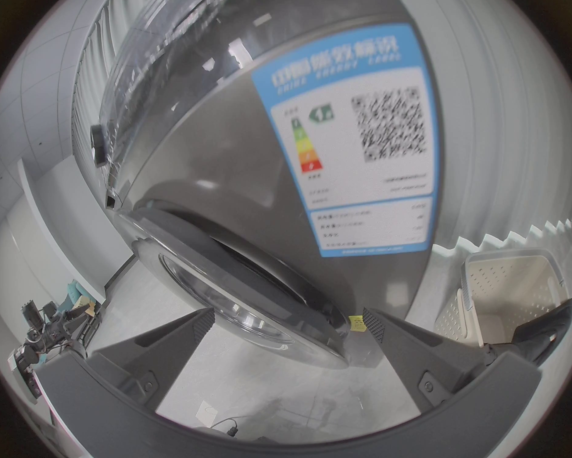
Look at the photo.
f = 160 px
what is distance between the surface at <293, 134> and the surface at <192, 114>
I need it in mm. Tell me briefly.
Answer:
That's roughly 59mm.
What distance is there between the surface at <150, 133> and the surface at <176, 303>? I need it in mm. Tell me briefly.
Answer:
The distance is about 1398mm.
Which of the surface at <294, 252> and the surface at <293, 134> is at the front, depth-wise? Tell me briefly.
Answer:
The surface at <293, 134> is nearer.
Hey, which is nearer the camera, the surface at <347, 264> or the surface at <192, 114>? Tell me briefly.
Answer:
I'd say the surface at <192, 114>.
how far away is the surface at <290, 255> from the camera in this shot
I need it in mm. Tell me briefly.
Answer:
It's 118mm away.
